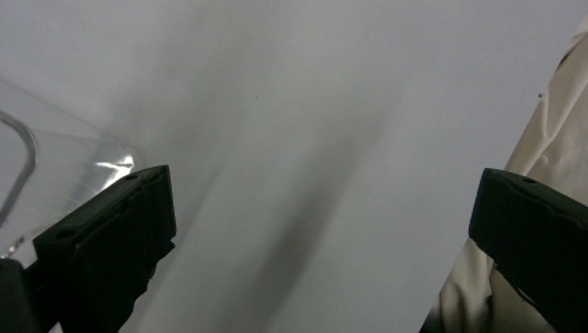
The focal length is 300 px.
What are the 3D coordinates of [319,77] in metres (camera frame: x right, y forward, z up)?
(0.015, 0.173, 0.051)

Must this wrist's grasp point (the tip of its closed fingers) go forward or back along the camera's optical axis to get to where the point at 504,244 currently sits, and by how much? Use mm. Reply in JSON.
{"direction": "back", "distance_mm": 35}

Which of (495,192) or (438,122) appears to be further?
(438,122)

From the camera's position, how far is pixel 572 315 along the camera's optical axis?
0.063 metres

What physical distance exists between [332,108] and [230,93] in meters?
0.058

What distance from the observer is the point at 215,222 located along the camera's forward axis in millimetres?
170

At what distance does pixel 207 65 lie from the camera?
0.551 feet

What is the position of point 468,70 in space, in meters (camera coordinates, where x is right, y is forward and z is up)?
(0.103, 0.178, 0.058)

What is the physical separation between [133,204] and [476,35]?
20.2 centimetres

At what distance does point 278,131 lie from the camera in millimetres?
171

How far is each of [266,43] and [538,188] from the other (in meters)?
0.144

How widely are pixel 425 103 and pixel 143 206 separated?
161 mm

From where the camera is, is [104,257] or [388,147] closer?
[104,257]

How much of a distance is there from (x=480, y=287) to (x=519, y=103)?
13.4 centimetres

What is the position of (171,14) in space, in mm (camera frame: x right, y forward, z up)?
(-68, 166, 85)

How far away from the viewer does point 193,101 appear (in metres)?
0.168

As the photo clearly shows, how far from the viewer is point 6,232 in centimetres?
16.1

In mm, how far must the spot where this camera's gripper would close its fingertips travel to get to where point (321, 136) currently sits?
65

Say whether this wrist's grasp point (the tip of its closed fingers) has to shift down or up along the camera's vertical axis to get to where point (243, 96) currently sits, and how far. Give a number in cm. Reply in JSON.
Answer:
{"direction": "up", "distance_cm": 4.7}

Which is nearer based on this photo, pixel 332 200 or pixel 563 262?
pixel 563 262

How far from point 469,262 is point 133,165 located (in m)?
0.233

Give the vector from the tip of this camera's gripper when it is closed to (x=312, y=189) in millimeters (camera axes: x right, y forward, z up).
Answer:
(1, 60, -6)

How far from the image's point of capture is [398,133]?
176 millimetres

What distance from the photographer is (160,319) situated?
16.8cm

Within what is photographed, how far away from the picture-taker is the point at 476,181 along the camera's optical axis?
0.179 metres
